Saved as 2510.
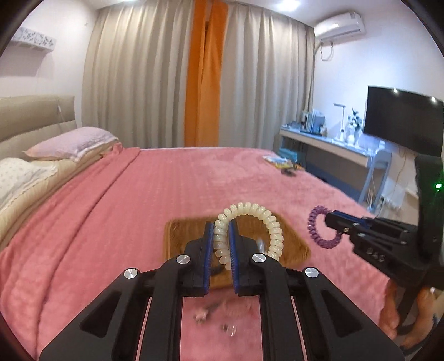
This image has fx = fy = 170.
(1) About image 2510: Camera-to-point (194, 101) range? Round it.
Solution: ~180 cm.
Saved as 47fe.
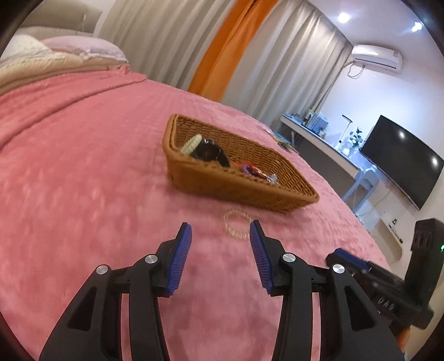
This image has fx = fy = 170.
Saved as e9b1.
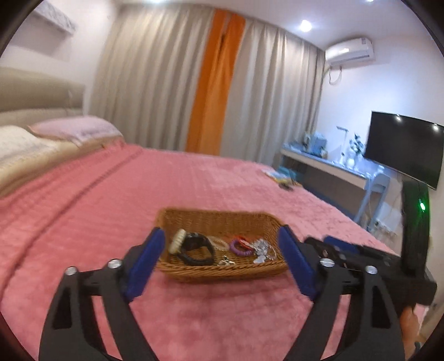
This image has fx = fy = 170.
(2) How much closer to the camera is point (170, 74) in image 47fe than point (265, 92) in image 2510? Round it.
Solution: 37 cm.
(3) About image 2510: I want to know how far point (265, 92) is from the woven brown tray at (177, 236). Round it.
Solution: ~215 cm.
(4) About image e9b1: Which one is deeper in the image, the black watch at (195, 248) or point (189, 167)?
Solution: Point (189, 167).
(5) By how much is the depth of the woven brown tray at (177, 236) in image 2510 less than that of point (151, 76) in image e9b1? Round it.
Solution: 123 cm.
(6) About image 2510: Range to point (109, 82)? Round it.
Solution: ~146 cm.
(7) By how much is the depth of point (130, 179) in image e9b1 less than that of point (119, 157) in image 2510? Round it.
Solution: 39 cm.
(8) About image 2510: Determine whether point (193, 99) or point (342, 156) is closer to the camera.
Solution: Point (342, 156).
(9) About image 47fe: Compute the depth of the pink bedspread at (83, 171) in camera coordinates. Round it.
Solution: ~16 cm.
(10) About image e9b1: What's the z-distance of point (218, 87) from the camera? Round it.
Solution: ~183 cm.
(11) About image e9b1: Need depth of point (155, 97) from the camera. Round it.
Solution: ~171 cm.
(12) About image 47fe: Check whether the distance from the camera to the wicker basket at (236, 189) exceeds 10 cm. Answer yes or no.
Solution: Yes.
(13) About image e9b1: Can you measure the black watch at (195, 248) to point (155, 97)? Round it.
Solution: ~194 cm.
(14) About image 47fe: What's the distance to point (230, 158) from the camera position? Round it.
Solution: ~37 cm.
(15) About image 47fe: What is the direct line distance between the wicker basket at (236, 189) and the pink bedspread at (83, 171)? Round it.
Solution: ~21 cm.
